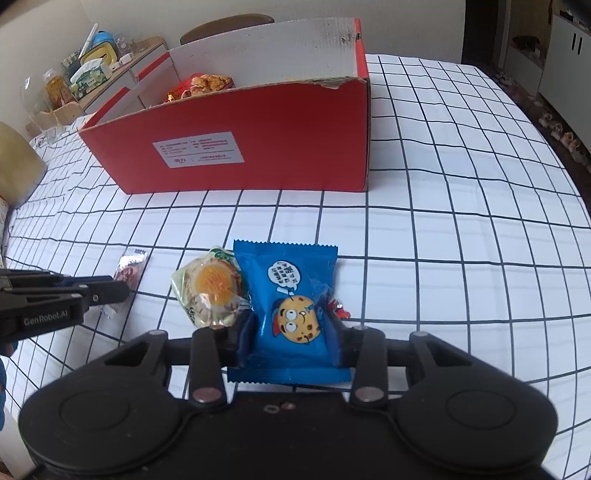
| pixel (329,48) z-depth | 28.4 cm |
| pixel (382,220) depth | 21.3 cm |
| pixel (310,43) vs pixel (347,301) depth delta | 9.8 cm |
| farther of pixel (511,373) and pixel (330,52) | Pixel (330,52) |
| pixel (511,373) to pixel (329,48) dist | 39.7 cm |
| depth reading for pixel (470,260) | 18.0 cm |
